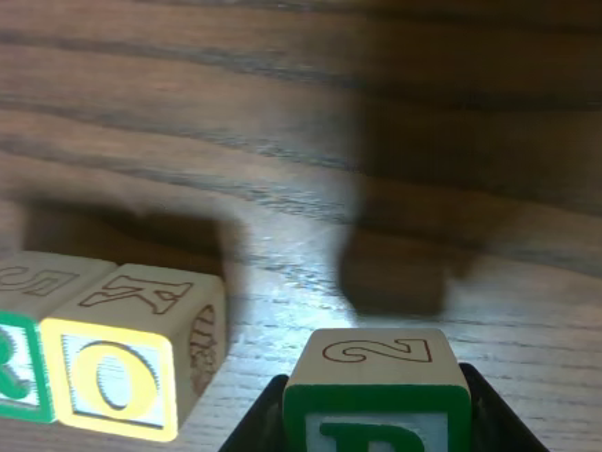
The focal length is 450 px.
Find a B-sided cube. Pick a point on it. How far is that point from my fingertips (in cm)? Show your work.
Where the fingertips would meet: pixel (361, 409), depth ~ 9.5 cm
B-sided cube: pixel (376, 394), depth ~ 7.6 cm
Ahead = object depth - fingertip depth = 7.6 - 9.5 = -1.9 cm
Right of the fingertips ~ 0.3 cm
Down from the fingertips ~ -0.9 cm
Total distance = sqrt(ahead**2 + right**2 + down**2) = sqrt((-1.9)**2 + 0.3**2 + (-0.9)**2) = 2.1 cm
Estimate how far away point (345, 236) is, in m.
0.113
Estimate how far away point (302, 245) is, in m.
0.115
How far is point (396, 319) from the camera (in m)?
0.119
